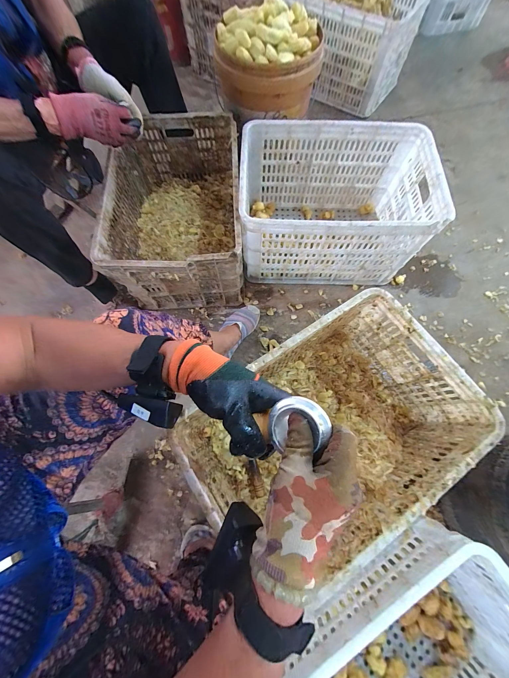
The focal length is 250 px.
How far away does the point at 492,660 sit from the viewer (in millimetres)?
503

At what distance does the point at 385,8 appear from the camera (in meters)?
1.056

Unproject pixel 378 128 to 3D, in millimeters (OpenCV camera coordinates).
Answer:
(351, -596, 703)

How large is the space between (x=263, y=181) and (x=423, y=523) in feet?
3.368

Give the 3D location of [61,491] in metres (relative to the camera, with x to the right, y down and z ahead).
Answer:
(-0.296, 0.234, 0.379)

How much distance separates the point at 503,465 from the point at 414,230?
1.757 feet

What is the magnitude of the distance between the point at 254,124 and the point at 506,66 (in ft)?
5.175

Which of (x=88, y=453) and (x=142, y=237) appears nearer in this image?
(x=88, y=453)

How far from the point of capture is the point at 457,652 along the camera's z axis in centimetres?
52.9

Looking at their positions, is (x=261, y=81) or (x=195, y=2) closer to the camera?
(x=261, y=81)

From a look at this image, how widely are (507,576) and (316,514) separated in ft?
1.430

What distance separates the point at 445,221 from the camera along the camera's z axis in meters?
0.596

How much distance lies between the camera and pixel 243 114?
0.741 metres

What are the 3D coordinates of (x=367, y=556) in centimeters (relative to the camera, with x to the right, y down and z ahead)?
(17.3, 33.3, 38.0)

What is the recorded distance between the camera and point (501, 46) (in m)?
1.280

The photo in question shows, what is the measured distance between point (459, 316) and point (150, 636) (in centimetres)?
103.5

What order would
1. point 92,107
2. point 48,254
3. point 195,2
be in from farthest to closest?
point 195,2 > point 48,254 > point 92,107

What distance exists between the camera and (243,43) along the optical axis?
0.649 metres

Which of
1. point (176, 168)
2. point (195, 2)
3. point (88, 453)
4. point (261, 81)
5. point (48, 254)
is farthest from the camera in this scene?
point (195, 2)

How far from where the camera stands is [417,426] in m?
0.639

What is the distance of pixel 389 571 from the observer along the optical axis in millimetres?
432

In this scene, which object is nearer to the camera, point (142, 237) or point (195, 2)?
point (142, 237)

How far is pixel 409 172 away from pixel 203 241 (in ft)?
2.205
